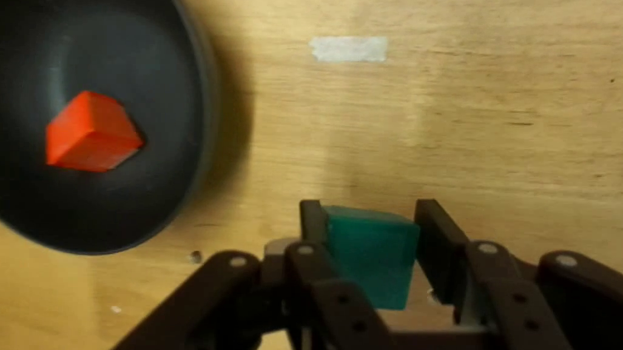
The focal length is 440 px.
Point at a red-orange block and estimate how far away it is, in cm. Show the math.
Pixel: (93, 139)
Opposite edges: (50, 164), (124, 110)
Apparent size = sqrt((124 - 50)^2 + (164 - 110)^2) = 92 px
Real size: about 5.3 cm
Distance = focal length * real size / apparent size = 440 * 5.3 / 92 = 25.3 cm
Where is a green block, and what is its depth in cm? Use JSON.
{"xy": [370, 236], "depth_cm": 15.5}
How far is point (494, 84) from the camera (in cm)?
23.0
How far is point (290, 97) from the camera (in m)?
0.26
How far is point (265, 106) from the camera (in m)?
0.26
